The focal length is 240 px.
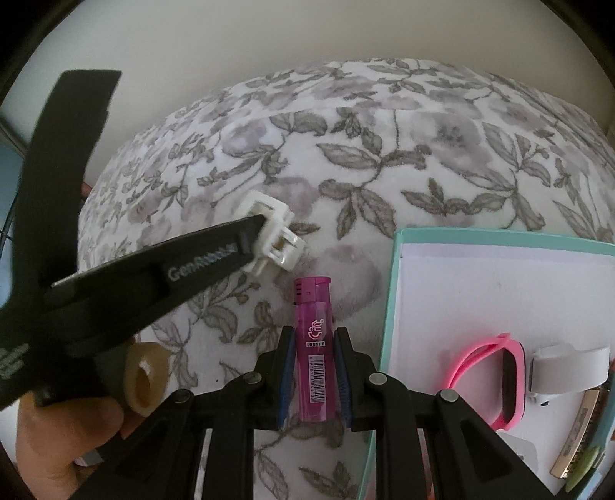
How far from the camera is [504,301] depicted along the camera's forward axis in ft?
0.34

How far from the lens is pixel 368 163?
167 mm

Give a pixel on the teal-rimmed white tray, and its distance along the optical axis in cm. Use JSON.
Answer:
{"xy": [388, 307], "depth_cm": 10.1}

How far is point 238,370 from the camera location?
14.6cm

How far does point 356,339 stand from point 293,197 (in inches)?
4.52

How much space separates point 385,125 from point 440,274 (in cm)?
13.8

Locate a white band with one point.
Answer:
(569, 369)

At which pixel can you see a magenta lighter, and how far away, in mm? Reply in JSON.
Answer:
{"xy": [313, 346], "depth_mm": 118}

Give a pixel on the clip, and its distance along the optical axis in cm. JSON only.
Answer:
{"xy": [275, 240], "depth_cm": 14.1}

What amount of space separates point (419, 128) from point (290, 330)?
187mm

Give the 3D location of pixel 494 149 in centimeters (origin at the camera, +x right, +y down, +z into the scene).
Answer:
(15.5, -10.2, 13.5)

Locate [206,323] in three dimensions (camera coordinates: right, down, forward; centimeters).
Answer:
(-8.1, 4.0, 16.6)

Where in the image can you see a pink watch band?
(496,377)

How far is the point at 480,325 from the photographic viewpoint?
10.7 cm

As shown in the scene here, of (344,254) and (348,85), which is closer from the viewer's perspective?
(344,254)

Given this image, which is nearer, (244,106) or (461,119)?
(461,119)

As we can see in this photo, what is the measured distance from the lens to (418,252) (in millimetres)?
125

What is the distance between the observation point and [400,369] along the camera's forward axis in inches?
4.50

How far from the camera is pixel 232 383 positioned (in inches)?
2.96

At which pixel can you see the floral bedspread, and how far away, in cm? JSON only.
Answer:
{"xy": [423, 146], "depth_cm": 15.8}

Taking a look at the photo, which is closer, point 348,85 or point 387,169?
point 387,169

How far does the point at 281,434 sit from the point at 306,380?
0.164 feet

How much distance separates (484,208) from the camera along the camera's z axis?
0.13 meters
